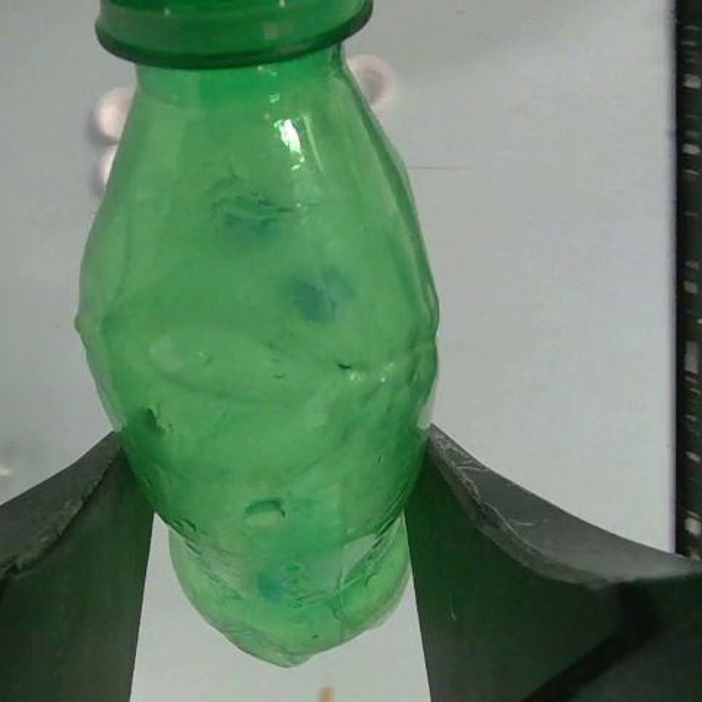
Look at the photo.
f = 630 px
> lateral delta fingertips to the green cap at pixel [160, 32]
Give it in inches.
0.5 in to the left.
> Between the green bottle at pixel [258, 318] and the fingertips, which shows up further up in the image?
The green bottle at pixel [258, 318].
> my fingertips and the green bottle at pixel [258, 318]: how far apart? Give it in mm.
70 mm.
